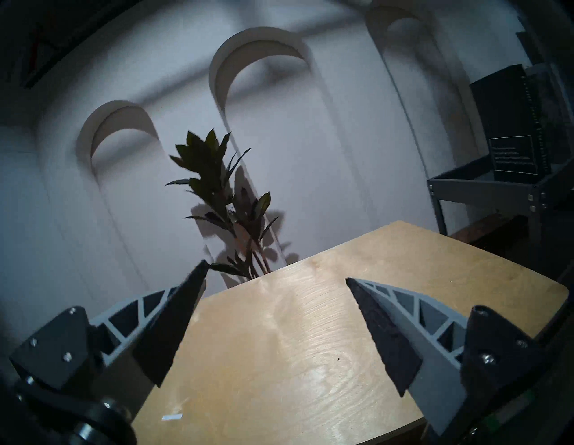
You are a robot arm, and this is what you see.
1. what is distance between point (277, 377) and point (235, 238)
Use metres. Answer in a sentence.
From point (277, 377) to point (235, 238) it is 1.3 m.
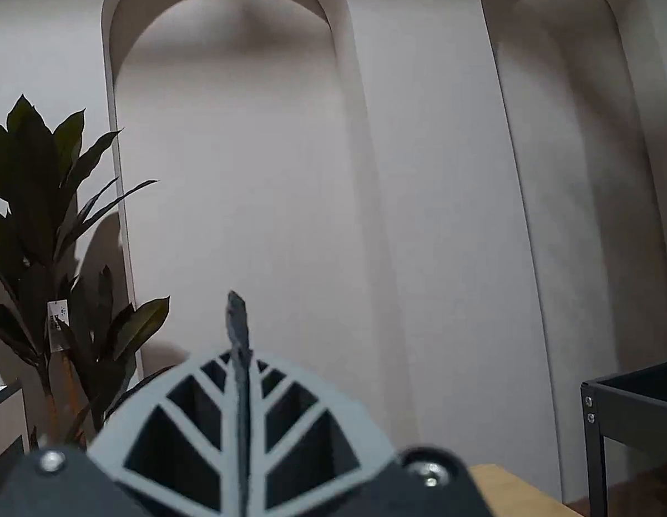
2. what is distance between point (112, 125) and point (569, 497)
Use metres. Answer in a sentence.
From point (112, 125) to point (569, 497) it is 2.1 m.
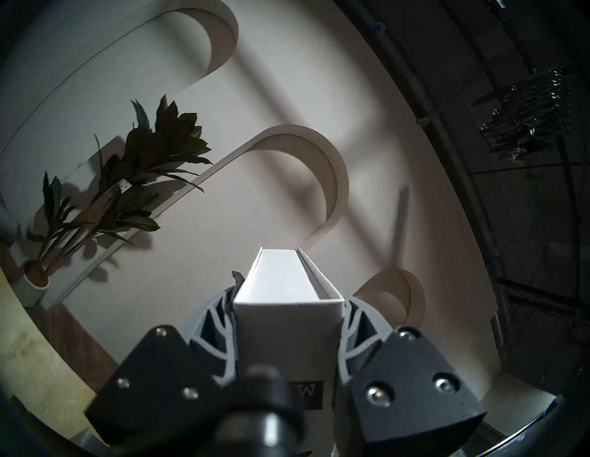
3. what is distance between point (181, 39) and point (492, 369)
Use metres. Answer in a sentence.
From point (181, 39) to point (492, 369) it is 5.3 m.
